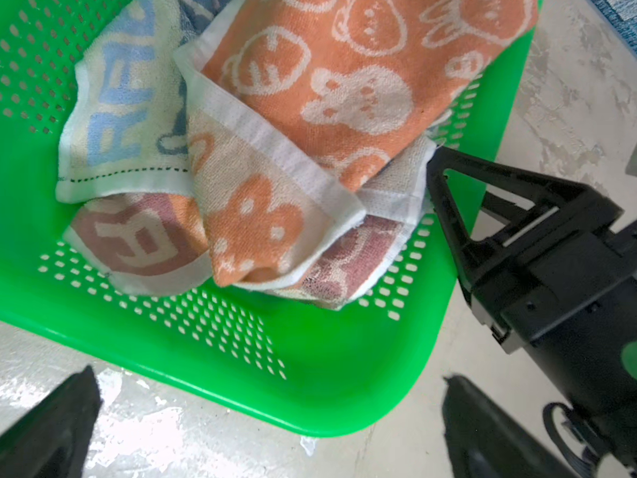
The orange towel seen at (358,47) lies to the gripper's right.
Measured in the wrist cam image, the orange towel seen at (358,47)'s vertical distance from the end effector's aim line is 6 cm up.
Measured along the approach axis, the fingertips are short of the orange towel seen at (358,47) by 18 cm.
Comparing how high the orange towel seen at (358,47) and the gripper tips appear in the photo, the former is higher.
